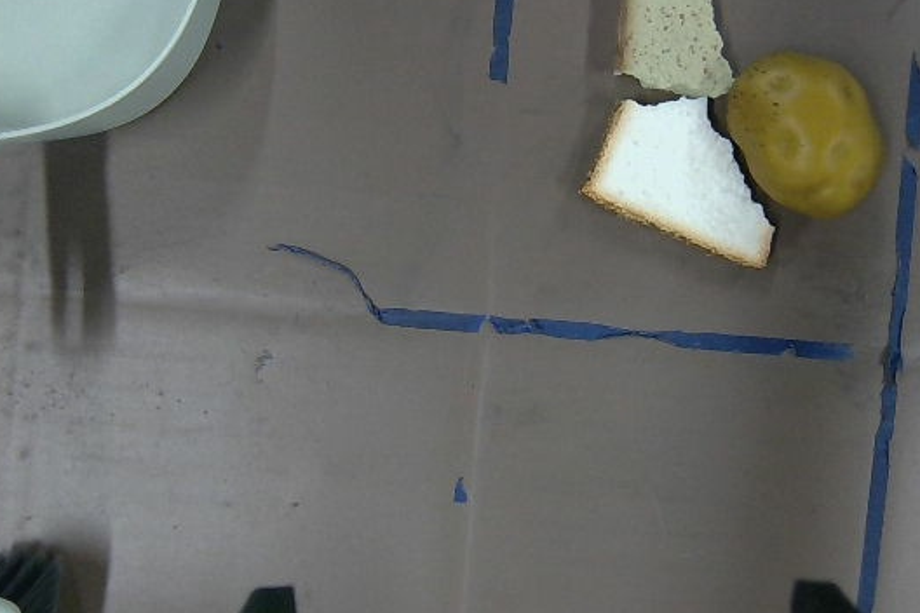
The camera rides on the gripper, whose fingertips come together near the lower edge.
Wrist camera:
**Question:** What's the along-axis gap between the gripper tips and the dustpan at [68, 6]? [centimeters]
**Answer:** It's 29.8 cm.

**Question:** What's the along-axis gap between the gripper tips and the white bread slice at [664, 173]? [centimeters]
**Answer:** It's 29.2 cm.

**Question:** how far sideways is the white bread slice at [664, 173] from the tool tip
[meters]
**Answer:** It comes to 0.087 m to the right.

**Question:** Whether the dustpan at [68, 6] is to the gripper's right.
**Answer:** Nope.

